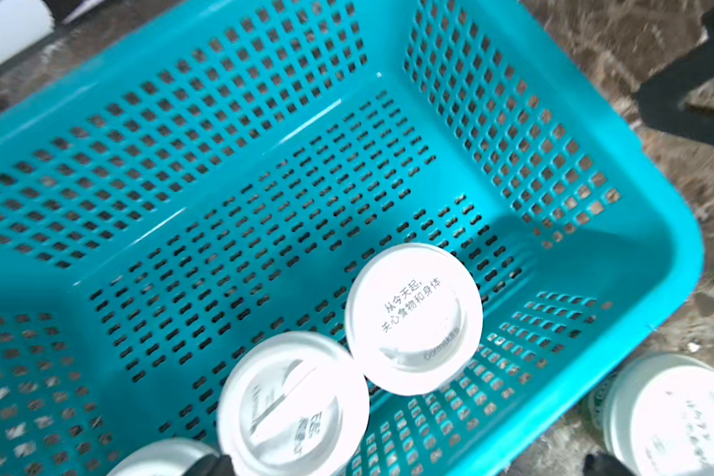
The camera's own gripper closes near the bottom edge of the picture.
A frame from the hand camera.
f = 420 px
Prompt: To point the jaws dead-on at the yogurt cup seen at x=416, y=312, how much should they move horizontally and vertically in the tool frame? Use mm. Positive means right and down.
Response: (4, 44)

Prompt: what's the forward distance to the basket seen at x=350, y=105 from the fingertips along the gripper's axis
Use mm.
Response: 271

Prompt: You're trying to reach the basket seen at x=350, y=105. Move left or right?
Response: left

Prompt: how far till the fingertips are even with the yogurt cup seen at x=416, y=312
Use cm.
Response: 11.6

